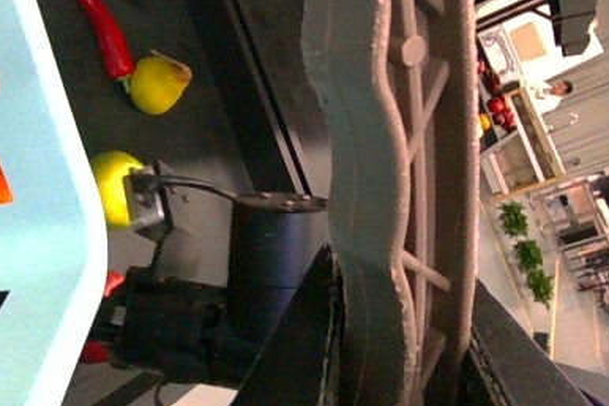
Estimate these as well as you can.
the lemon at [158, 84] observed depth:
74.1 centimetres
the lemon at [158, 84] width, estimated:
6.0 centimetres
